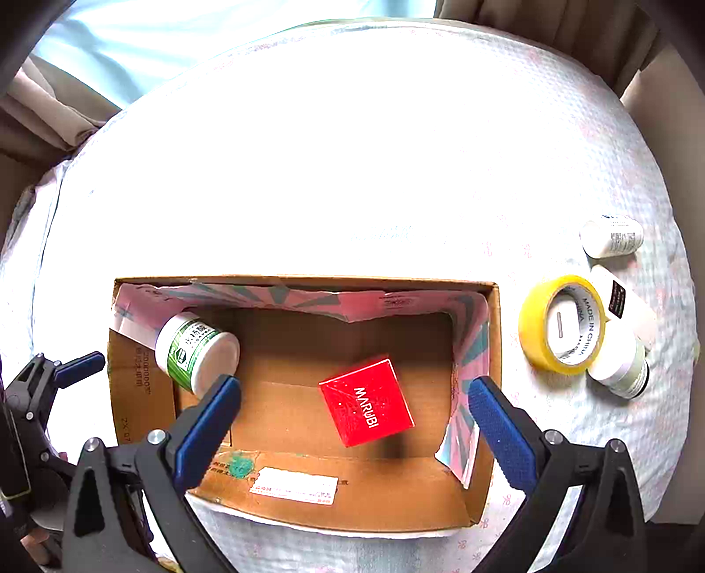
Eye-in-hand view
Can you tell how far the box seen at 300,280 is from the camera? ~160 mm.
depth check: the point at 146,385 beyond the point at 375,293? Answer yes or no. Yes.
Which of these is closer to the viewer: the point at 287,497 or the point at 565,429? The point at 287,497.
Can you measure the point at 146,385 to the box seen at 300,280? ~214 mm.
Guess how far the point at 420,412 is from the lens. ~229 mm.
